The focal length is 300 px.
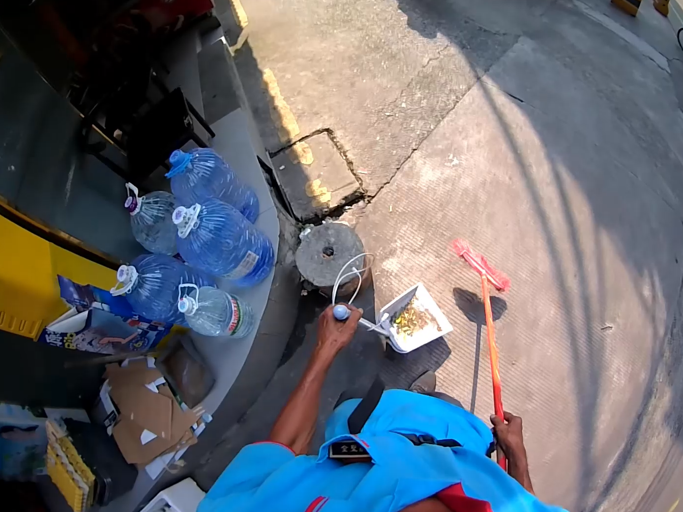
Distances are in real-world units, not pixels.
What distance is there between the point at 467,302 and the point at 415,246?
39.0cm

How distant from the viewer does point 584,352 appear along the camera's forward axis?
1095 millimetres

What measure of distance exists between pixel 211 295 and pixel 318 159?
41.69 inches

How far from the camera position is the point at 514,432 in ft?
1.593

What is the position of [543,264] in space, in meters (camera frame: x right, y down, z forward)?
(1.032, 0.056, 1.307)

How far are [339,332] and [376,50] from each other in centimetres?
218.7

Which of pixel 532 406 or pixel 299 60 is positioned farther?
pixel 299 60

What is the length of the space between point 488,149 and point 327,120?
101.0 centimetres

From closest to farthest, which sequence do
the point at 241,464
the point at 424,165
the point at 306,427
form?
the point at 241,464
the point at 306,427
the point at 424,165

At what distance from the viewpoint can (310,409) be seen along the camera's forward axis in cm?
48.1

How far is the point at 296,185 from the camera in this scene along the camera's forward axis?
5.516 ft

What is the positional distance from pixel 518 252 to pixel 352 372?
40.22 inches

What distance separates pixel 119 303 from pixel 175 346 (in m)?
0.378

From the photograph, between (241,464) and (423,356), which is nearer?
(241,464)

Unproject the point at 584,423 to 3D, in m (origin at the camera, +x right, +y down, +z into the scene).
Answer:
(1.199, 0.891, 0.980)

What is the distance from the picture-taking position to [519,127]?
1.540 metres

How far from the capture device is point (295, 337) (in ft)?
5.076

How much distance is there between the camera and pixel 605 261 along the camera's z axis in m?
1.201

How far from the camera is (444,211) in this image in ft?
4.870

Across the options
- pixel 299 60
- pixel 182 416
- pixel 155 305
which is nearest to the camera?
pixel 155 305

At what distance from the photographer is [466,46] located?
178.5 cm

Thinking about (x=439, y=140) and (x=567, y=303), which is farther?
(x=439, y=140)

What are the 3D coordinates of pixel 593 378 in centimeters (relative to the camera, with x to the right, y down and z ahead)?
(124.6, 65.1, 103.4)
